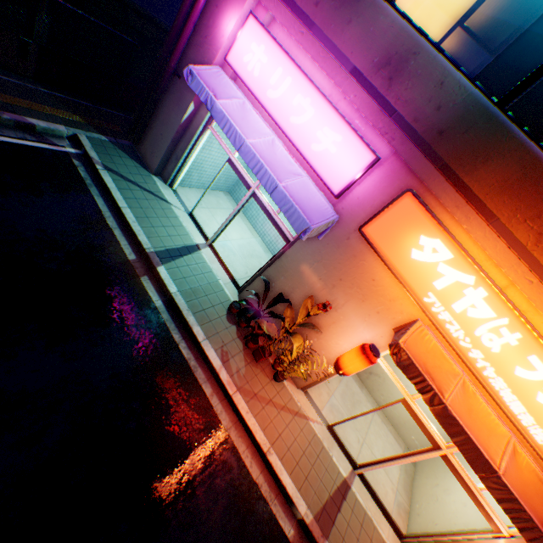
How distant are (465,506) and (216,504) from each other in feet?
20.4

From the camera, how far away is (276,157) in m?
6.35

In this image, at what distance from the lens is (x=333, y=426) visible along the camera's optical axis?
7344mm

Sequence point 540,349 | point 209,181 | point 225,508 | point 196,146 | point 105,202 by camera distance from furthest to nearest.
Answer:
point 209,181 > point 196,146 > point 105,202 > point 225,508 > point 540,349

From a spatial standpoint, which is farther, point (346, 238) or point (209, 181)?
point (209, 181)

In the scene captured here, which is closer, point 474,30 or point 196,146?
point 474,30

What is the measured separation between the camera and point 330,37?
5309mm

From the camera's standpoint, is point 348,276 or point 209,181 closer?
point 348,276

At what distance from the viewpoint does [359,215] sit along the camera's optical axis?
19.2ft

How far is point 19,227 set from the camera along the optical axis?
539 cm

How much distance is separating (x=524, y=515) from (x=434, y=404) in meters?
2.04

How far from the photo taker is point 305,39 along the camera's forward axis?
18.2 ft

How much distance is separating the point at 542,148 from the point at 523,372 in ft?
11.9

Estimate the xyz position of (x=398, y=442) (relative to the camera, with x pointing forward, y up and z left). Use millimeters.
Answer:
(9062, -5707, -4234)

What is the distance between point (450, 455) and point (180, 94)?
11.1 metres

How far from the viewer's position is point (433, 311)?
206 inches

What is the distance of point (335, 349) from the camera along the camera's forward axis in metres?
6.68

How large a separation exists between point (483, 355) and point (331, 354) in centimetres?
303

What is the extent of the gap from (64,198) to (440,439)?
1013 centimetres

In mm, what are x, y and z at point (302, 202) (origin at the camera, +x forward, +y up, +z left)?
(5949, 1515, -679)

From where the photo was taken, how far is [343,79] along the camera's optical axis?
531 cm

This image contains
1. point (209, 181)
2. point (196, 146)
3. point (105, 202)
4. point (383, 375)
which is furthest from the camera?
point (209, 181)

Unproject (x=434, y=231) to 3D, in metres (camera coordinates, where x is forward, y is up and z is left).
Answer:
(5.00, 0.74, -3.01)
